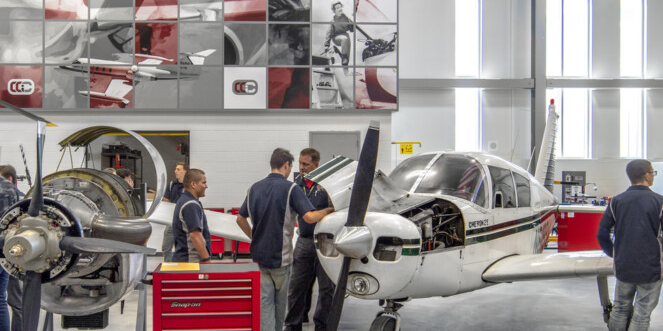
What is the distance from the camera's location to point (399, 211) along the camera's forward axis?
639 centimetres

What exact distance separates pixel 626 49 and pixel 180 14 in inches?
558

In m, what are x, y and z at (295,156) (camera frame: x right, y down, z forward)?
(-0.82, -0.21, 14.00)

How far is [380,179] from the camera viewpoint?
22.5ft

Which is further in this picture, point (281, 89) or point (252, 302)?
point (281, 89)

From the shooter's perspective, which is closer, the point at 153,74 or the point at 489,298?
the point at 489,298

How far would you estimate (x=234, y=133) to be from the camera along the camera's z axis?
13701mm

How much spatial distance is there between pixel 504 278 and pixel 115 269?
3.82 metres

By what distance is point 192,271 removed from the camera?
15.6 ft

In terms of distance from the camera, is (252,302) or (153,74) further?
(153,74)

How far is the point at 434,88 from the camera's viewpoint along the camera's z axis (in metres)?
20.1

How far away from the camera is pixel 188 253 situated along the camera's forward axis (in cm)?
629

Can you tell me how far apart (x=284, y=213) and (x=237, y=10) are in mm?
8391

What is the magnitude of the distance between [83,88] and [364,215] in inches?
366

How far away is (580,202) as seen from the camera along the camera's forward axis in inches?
667

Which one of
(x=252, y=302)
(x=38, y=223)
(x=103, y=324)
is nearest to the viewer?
(x=38, y=223)

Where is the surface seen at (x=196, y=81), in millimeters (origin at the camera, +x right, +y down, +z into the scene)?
(-2849, -1757, 13450)

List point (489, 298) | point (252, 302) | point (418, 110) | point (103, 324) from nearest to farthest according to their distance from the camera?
1. point (252, 302)
2. point (103, 324)
3. point (489, 298)
4. point (418, 110)

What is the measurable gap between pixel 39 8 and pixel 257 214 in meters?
9.26

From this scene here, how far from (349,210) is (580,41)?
1723 centimetres

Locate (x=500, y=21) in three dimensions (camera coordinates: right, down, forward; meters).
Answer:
(4.96, -4.36, 20.37)

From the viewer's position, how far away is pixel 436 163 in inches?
284

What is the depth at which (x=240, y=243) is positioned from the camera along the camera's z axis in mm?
11365
